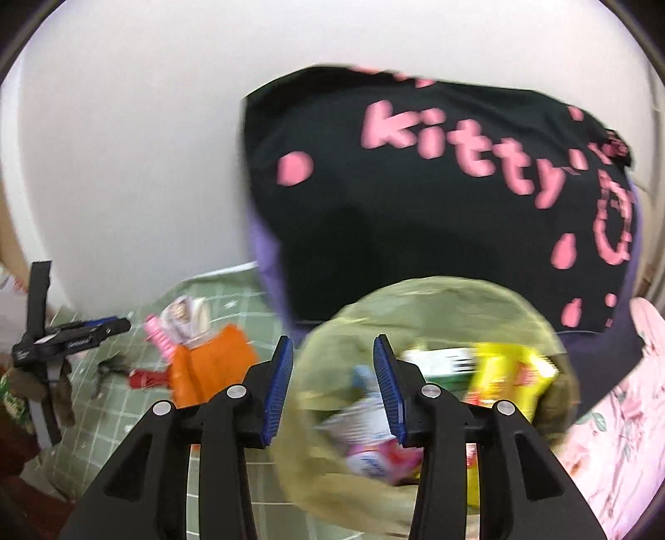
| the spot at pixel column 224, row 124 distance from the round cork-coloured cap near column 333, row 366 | Not in the image. |
| camera depth of the spot at pixel column 121, row 263 | 14.2 in. |
| can see the yellow-green trash bag | Yes. |
| pixel of the white printed packet | column 362, row 424 |
| the yellow snack wrapper distance from viewpoint | 5.8 in. |
